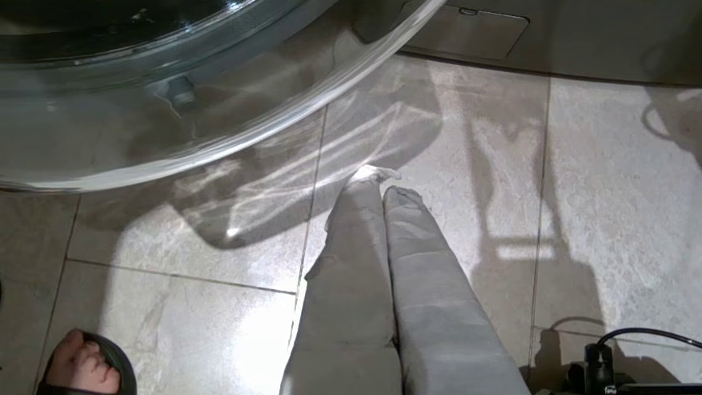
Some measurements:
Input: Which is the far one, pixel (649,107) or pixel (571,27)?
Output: pixel (649,107)
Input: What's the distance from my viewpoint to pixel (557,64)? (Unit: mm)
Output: 788mm
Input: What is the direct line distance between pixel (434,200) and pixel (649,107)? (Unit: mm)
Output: 370mm
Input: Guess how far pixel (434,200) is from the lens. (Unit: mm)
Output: 774mm
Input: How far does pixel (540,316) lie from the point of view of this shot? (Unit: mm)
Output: 743mm
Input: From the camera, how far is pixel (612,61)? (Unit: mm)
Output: 767mm
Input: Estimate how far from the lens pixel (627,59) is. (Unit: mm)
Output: 759mm
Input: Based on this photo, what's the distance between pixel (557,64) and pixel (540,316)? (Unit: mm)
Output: 368mm
